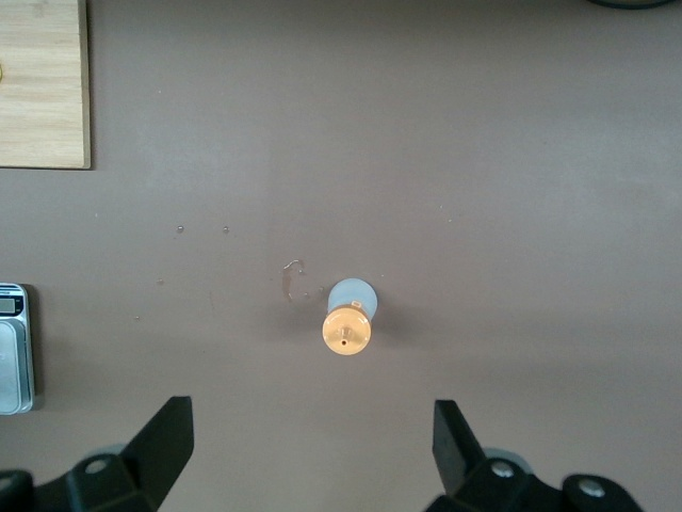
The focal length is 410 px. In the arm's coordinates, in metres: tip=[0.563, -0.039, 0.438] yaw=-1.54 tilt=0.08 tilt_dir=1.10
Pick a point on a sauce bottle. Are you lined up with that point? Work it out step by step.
Sauce bottle: pixel (348, 319)
Going straight down, the gripper lands at: (355, 275)
Offset right in the picture ~ -0.002 m
Offset up in the picture ~ -0.028 m
Picture right, in the arm's axes = (cos(yaw), sin(yaw)) = (cos(-1.54), sin(-1.54)) = (0.031, -1.000)
Picture up, in the arm's axes = (-sin(yaw), cos(yaw)) = (1.000, 0.031)
Move = offset right * picture right + offset up * picture up = -0.002 * (0.031, -1.000) + (-0.028) * (1.000, 0.031) = (-0.028, 0.001) m
Target = tip + move = (0.563, -0.039) + (-0.028, 0.001) = (0.535, -0.038) m
Length of the move = sqrt((-0.028)**2 + 0.001**2) = 0.028 m
Lined up (within 0.02 m)? 0.028 >= 0.02, so no
